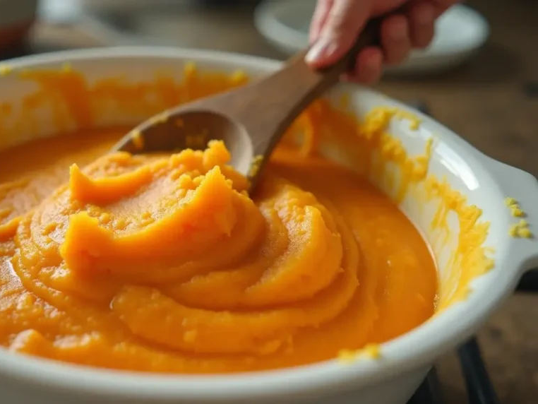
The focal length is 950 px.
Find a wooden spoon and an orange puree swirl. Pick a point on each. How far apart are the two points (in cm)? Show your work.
Wooden spoon: pixel (245, 112), depth ≈ 44.2 cm
Orange puree swirl: pixel (166, 260), depth ≈ 36.5 cm
Offset across the image ≈ 7.3 cm
Depth offset = 44.2 − 36.5 = 7.7 cm
Distance = √(offset across the image² + depth offset²) = √(7.3² + 7.7²) = 10.6 cm
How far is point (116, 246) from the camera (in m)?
0.360
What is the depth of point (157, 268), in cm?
36.3
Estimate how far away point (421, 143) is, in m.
0.429
